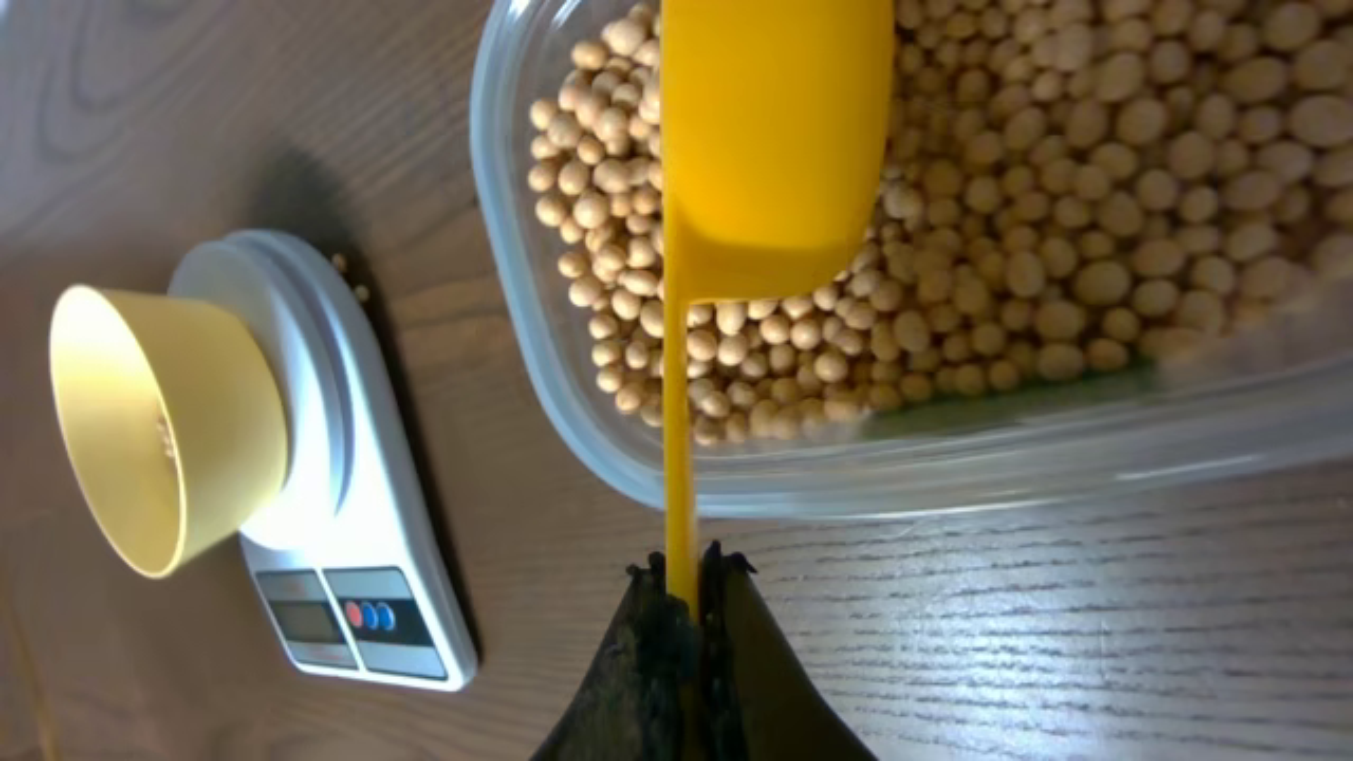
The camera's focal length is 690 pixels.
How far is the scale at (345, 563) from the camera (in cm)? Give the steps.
Physical span: about 21.6 cm
Opposite edges: (241, 231), (384, 682)
Apparent span = sqrt((384 - 241)^2 + (682 - 231)^2) = 473 px
Depth = focal length * physical span / apparent span = 690 * 21.6 / 473 = 31.5 cm
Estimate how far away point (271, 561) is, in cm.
34.9
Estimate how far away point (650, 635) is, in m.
0.079
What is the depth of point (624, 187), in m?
0.135
